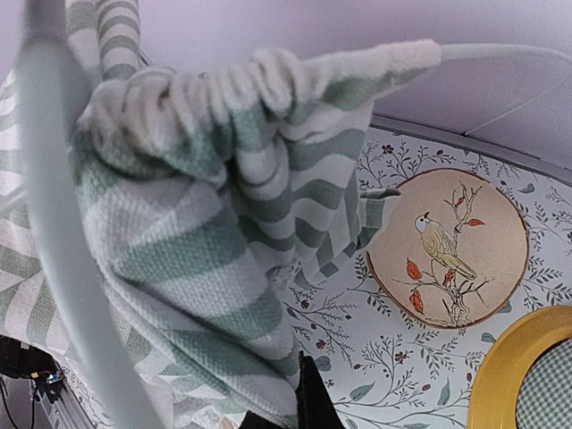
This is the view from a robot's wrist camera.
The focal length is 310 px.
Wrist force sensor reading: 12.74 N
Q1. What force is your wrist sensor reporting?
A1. My wrist force sensor reads 12.74 N.

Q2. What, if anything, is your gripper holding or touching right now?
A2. The dark gripper tips at the bottom of the view are touching or right next to the striped cloth.

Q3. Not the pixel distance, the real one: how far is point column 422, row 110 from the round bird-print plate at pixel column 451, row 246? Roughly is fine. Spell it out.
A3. Twenty-two centimetres.

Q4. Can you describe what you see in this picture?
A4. A green and white striped cloth hangs gathered on a white plastic hanger or rod, in front of a leafy floral-patterned surface with a round bird picture and part of a yellow-rimmed round object.

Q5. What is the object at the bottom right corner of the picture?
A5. A round yellow frame with a checked centre

